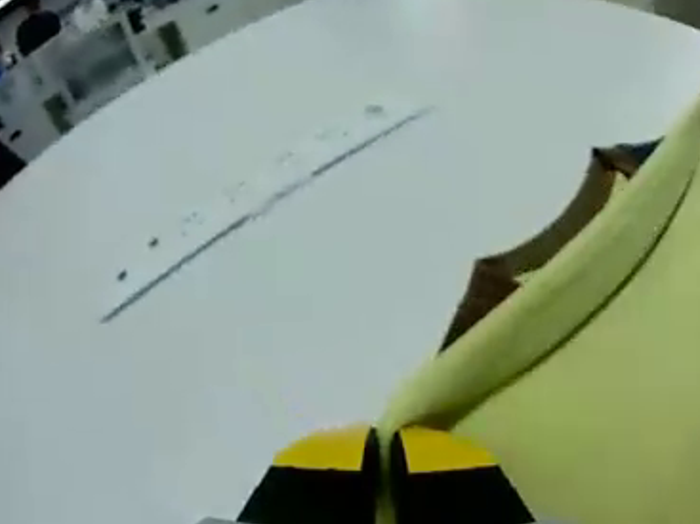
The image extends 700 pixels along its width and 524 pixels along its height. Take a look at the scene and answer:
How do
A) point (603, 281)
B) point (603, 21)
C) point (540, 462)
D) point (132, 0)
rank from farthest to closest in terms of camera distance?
1. point (132, 0)
2. point (603, 21)
3. point (603, 281)
4. point (540, 462)

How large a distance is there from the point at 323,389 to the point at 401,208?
0.376 ft

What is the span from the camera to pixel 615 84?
273 mm

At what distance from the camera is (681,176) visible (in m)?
0.167

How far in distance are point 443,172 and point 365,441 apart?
0.608ft

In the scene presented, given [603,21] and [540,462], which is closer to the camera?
[540,462]

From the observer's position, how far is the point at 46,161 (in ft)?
1.784

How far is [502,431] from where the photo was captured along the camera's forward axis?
0.402 feet

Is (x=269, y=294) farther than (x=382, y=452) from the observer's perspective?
Yes

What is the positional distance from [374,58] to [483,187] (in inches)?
9.99

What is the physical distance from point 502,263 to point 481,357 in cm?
6.4

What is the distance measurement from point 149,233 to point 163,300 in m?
0.079

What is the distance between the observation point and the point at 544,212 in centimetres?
20.3

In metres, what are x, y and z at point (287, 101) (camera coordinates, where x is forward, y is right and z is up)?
(0.374, -0.064, 0.156)

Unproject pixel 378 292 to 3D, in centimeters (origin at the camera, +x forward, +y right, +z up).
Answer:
(19.8, 1.4, -1.5)

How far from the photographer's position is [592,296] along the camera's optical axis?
14.1 centimetres

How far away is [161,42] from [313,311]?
6.774 feet

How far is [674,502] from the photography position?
8.7cm

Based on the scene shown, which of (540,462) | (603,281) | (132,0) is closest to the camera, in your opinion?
(540,462)

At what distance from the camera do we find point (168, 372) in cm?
19.7

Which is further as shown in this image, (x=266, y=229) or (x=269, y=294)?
(x=266, y=229)

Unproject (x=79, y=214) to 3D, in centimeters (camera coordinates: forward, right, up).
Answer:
(35.3, -28.4, 4.8)

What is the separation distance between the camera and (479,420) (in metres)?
0.127
